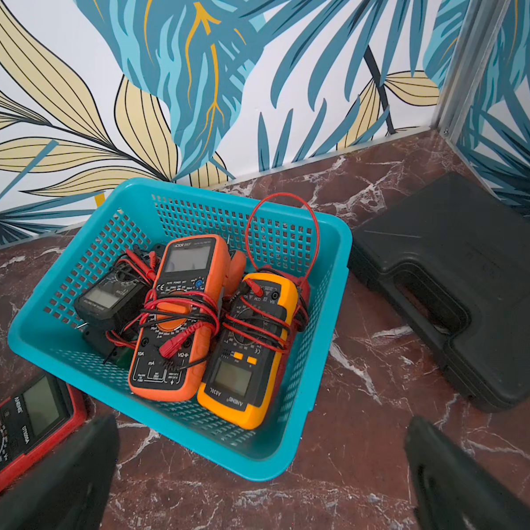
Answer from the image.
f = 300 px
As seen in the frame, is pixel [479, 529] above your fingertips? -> no
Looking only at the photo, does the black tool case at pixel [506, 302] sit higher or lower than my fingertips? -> higher
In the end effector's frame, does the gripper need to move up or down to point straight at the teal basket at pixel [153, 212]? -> down
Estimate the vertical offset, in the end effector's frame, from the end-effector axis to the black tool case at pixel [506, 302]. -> down by 88 mm
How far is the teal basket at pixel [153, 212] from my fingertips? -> 435 mm
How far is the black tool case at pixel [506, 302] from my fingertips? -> 342 mm
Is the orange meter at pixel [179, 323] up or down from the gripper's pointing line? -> down
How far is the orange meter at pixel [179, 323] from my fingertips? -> 229 mm
